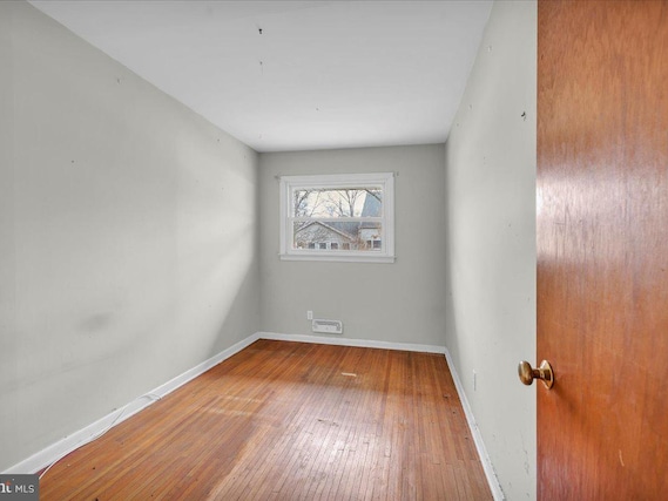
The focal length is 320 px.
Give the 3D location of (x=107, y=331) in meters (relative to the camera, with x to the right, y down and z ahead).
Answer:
(-1.47, 0.53, 2.05)

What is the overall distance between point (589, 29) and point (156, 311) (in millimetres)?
2769

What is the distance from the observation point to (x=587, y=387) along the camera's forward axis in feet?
1.83

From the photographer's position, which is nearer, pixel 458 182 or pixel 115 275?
pixel 115 275

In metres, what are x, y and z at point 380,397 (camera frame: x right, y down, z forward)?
(0.38, 1.17, 2.53)

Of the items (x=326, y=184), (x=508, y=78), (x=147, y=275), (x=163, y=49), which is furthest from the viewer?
(x=326, y=184)

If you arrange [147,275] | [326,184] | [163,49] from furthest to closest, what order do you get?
1. [326,184]
2. [147,275]
3. [163,49]

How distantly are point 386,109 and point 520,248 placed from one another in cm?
199

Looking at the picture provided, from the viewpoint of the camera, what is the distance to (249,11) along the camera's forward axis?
5.21 ft

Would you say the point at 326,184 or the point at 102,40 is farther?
the point at 326,184

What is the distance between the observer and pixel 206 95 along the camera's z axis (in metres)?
2.52

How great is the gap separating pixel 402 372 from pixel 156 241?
245cm

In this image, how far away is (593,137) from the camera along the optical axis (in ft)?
1.77

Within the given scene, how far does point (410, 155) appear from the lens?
12.2 ft

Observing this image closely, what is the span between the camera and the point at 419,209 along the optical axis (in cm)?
369

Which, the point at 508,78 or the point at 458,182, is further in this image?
the point at 458,182

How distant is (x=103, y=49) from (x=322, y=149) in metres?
2.31

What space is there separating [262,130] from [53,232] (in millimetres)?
2066

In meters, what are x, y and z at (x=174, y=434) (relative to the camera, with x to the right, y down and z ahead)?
(-1.02, 1.17, 2.01)

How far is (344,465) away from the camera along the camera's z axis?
1746 mm

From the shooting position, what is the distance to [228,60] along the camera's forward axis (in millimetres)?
2020

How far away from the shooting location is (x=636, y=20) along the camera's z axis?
438mm

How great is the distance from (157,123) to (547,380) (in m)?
2.83
